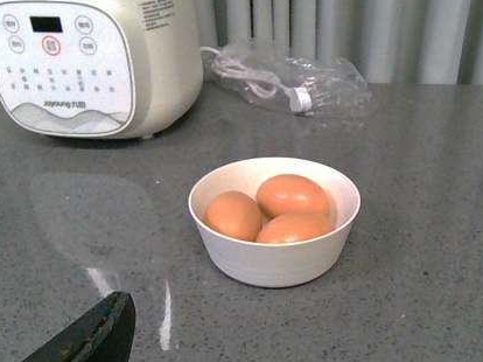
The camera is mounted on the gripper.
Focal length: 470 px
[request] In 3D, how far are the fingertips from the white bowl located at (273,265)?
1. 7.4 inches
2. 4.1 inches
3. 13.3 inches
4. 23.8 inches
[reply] 1
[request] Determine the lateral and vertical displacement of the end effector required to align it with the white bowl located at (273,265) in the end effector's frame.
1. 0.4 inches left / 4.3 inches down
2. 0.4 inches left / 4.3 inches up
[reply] 1
